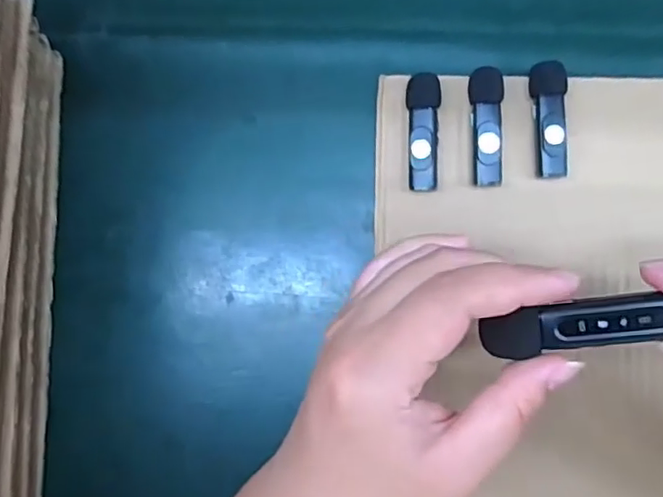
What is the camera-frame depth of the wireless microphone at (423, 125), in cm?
32.0
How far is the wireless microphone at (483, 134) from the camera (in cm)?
31.8
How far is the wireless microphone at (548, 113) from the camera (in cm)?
31.7
